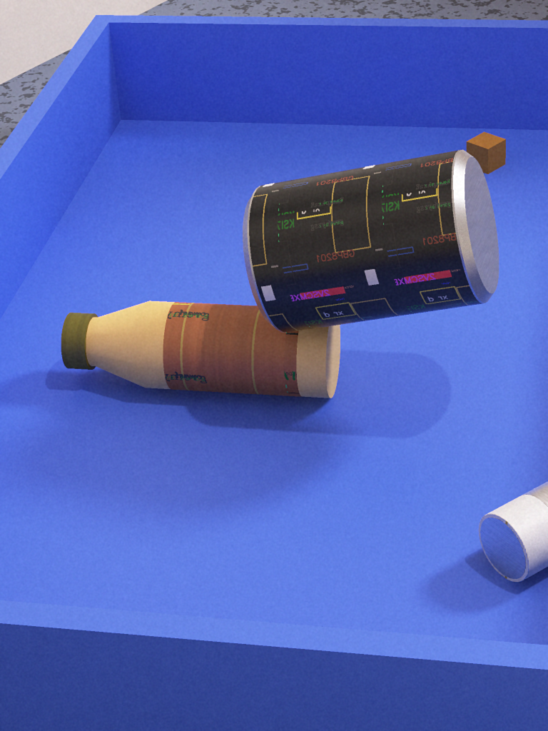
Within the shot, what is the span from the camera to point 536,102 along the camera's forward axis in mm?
1120

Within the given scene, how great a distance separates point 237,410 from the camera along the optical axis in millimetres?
880

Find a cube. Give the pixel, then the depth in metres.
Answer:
(488,151), 1.073 metres

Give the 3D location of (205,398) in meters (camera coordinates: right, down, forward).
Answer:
(-0.036, 0.017, 0.891)

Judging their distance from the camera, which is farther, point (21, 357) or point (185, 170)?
point (185, 170)

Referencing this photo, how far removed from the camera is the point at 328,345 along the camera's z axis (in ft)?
2.824

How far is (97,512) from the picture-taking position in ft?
2.676

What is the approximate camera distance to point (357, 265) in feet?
2.607

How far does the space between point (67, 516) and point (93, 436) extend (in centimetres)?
6.5

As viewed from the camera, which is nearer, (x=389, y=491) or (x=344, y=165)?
(x=389, y=491)

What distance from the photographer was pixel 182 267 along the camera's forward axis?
1008 mm

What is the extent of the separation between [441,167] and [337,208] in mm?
52

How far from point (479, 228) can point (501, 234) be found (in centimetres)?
21.8

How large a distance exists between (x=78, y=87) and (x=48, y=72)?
19.0 centimetres

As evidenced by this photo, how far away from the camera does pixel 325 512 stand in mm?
805

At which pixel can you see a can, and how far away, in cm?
(372,243), 79.0 cm

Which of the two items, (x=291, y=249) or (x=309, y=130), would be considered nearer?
(x=291, y=249)

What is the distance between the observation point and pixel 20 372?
92.4cm

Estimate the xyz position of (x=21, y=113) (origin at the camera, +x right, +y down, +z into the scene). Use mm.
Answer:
(-181, -180, 1213)
